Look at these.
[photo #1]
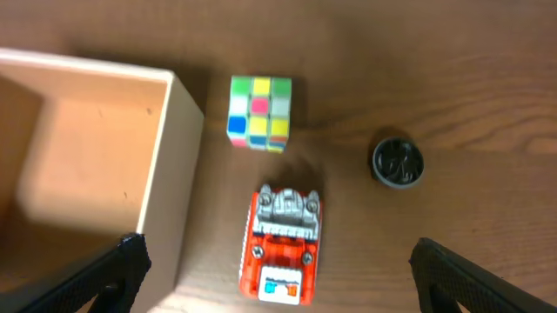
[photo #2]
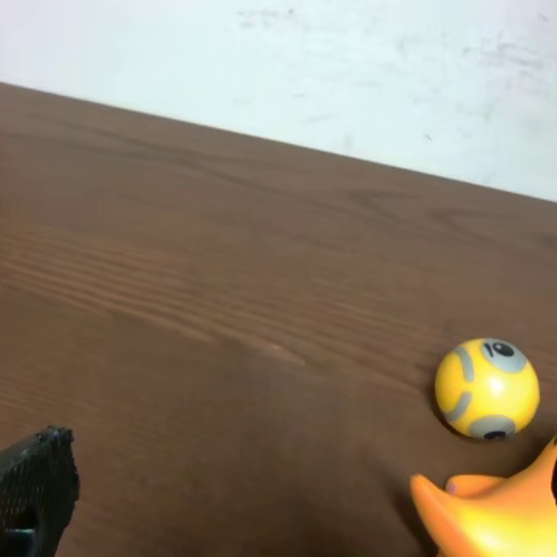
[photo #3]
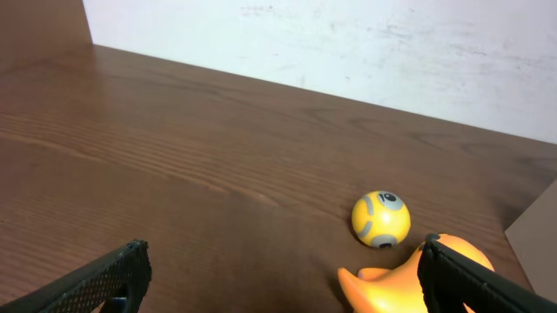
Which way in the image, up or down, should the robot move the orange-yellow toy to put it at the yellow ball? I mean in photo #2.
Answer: up
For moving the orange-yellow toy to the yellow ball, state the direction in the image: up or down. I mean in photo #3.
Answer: up
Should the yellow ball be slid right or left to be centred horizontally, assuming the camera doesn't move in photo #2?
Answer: left
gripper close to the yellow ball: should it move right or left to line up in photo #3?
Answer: right
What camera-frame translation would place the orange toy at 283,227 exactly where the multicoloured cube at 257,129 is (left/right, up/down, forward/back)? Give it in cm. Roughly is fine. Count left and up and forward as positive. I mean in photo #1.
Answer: (+2, +8, +2)
